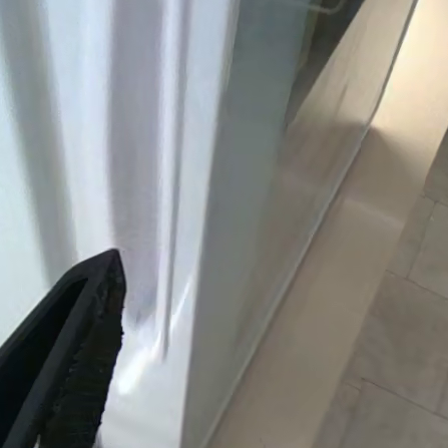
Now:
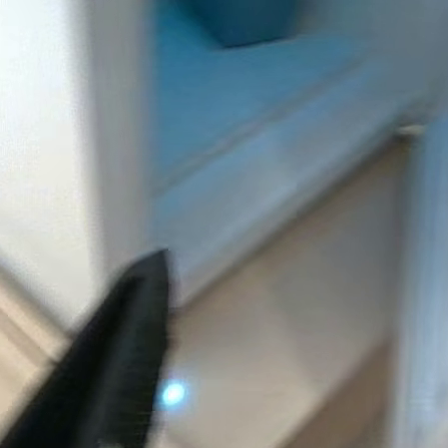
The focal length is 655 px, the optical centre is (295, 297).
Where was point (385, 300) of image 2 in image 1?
[339, 307]
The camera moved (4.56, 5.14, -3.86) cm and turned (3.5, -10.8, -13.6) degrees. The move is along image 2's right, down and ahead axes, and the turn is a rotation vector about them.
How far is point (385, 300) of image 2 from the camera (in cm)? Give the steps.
In image 1: (339, 307)
Lens distortion: small
Without the rotation = (339, 307) rotated by (-3.5, 10.8, 13.6) degrees = (457, 373)
Parallax in y = 373 − 300 = 73 px
Pixels from centre = 373 − 297 = 76 px
Depth = (focal length × move down − pixels from centre × move ahead) / parallax = (655 × 5.14 − 76 × (-3.86)) / 73 = (3366.7 − (-293.36)) / 73 = 3660.06 / 73 = 50.1 cm
